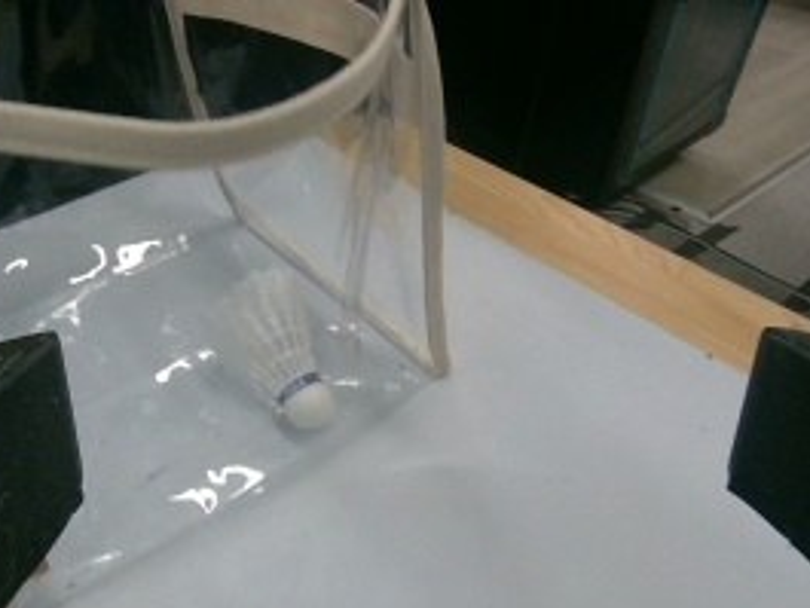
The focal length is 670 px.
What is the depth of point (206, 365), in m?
0.38
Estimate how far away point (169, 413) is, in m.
0.35
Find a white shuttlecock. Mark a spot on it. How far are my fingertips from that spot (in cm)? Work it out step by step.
Where the fingertips would meet: at (409, 405), depth: about 11.2 cm
White shuttlecock: at (261, 313), depth: about 40.4 cm
Ahead = object depth - fingertip depth = 40.4 - 11.2 = 29.2 cm
Right of the fingertips: about -6.7 cm
Down from the fingertips: about -3.9 cm
Total distance = sqrt(ahead^2 + right^2 + down^2) = sqrt(29.2^2 + (-6.7)^2 + (-3.9)^2) = 30.2 cm
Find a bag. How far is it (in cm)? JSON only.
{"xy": [4, 184], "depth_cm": 39.9}
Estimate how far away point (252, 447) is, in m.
0.34
